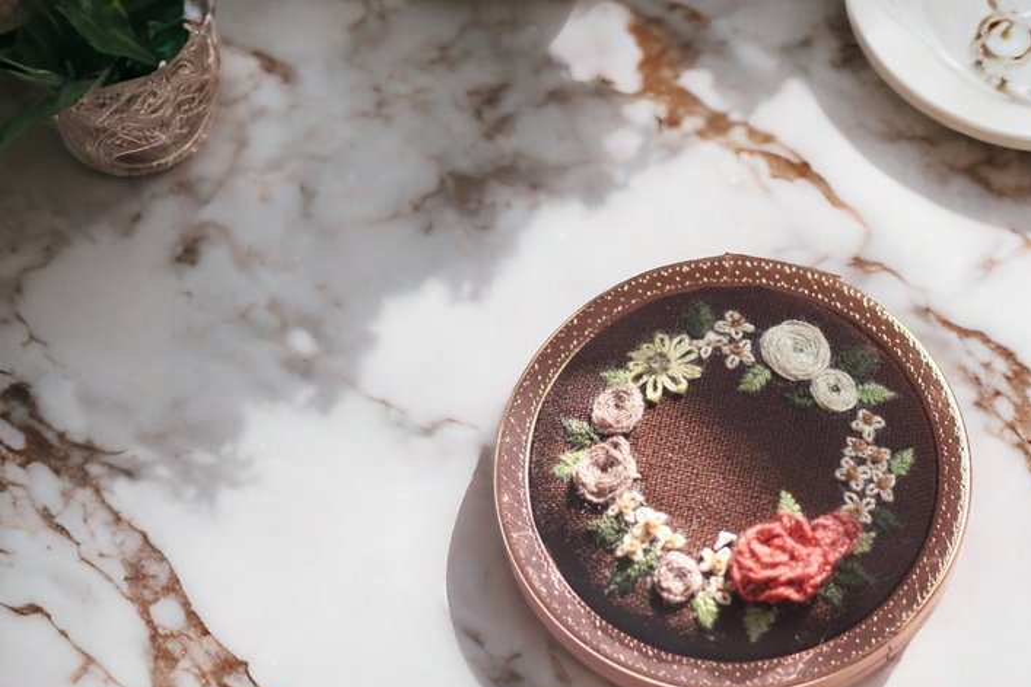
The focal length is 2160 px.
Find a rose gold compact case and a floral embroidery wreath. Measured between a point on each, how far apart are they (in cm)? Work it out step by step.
Rose gold compact case: at (731, 483), depth ≈ 32.2 cm
Floral embroidery wreath: at (767, 543), depth ≈ 31.4 cm
Offset in the image plane ≈ 1.0 cm
Depth offset = 32.2 − 31.4 = 0.8 cm
Total distance = √(offset in the image plane² + depth offset²) = √(1.0² + 0.8²) = 1.3 cm
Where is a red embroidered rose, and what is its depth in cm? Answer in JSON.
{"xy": [791, 556], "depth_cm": 31.2}
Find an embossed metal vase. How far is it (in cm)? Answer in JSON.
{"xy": [149, 113], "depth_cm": 34.0}
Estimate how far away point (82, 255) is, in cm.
35.2
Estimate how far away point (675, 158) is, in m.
0.36
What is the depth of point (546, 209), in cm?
35.3
